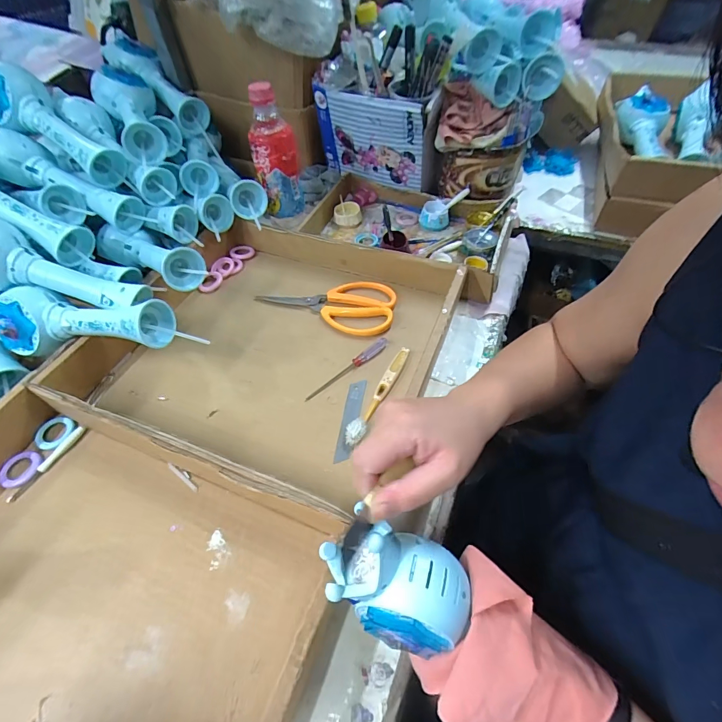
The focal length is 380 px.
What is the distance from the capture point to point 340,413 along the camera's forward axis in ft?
1.35

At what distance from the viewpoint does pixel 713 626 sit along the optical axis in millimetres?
200

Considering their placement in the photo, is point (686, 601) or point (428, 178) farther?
point (428, 178)

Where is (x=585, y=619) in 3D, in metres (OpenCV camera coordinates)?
(0.179, 0.206, 0.301)

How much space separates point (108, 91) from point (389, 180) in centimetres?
41.8

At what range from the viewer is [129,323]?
0.38 meters

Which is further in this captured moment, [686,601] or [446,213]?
[446,213]

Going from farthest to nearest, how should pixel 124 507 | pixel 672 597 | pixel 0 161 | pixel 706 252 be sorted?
pixel 0 161 > pixel 124 507 > pixel 672 597 > pixel 706 252

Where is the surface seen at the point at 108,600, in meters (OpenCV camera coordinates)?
(-0.207, 0.197, 0.310)

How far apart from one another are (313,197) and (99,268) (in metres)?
0.35

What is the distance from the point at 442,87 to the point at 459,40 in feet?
0.18

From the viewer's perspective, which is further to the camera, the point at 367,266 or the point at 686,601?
the point at 367,266

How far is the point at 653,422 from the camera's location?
9.05 inches

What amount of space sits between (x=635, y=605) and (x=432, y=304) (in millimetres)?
373

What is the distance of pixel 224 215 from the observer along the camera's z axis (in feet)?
1.78

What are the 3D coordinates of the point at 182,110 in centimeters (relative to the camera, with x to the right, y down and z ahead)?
(-26.5, -37.3, 56.2)

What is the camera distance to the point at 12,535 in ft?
1.13

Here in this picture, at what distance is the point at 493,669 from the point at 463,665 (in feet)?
0.06

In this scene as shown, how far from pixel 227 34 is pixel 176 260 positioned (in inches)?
13.45

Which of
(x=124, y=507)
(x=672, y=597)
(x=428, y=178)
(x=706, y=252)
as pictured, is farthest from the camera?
(x=428, y=178)

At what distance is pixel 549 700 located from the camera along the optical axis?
233 mm

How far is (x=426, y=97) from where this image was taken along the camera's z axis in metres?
0.52

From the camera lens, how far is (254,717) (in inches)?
10.25
